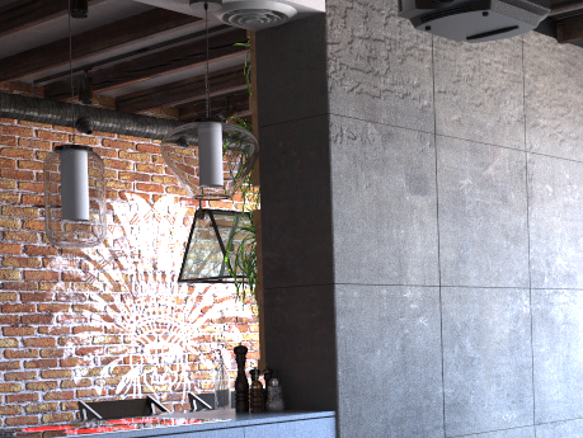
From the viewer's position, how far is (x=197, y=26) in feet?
19.4

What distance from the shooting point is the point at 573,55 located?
5878mm

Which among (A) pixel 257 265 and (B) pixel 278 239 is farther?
(A) pixel 257 265

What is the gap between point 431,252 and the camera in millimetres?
4890

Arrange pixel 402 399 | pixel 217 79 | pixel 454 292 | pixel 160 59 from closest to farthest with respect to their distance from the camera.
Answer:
pixel 402 399
pixel 454 292
pixel 160 59
pixel 217 79

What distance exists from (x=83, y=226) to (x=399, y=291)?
4.81 ft

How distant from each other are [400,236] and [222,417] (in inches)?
43.0

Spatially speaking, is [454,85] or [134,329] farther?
[134,329]

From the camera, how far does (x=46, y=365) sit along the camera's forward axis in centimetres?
699

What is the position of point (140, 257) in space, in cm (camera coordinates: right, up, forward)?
(-98, -26, 757)

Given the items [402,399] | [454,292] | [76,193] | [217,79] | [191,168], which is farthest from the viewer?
[217,79]

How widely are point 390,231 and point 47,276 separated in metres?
3.04

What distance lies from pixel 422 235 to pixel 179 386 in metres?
3.29

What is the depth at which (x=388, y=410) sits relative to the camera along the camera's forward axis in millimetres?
4592

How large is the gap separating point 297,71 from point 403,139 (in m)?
0.54

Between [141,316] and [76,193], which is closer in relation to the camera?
[76,193]

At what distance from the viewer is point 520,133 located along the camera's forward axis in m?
5.46

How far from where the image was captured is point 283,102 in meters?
4.69

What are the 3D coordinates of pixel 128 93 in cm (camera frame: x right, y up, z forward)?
(-102, 79, 746)

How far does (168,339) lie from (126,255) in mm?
636

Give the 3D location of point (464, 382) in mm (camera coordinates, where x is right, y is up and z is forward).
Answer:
(771, -732, 4974)

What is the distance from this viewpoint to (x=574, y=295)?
570 centimetres

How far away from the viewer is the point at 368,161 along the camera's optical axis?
465 cm
